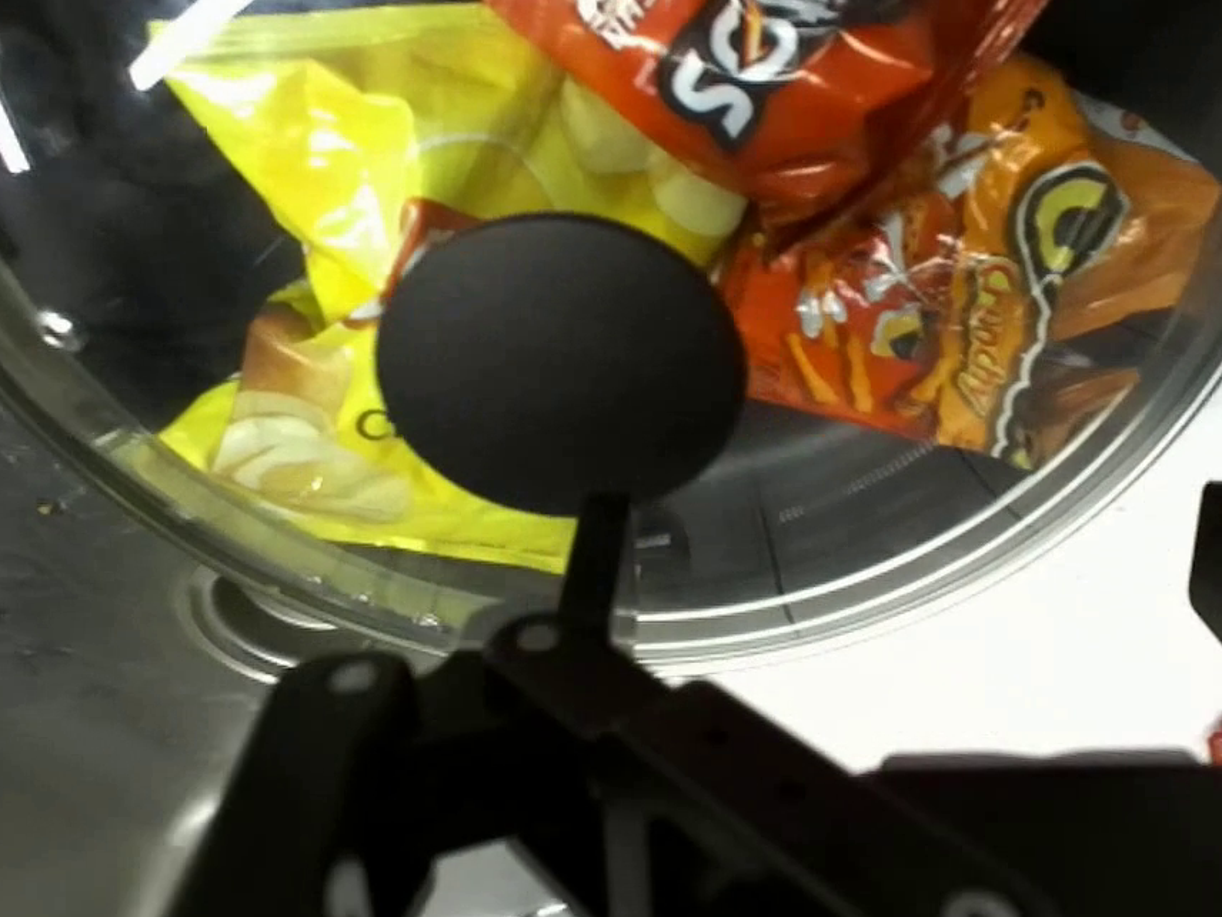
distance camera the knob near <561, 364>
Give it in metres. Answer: 0.163 metres.
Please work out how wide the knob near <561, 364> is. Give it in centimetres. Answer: 5.8 centimetres.
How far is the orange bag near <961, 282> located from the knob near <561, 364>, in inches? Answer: 3.7 inches.
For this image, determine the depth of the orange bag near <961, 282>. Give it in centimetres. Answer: 21.7 centimetres.
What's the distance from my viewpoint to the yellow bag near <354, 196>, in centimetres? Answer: 21.0 centimetres.
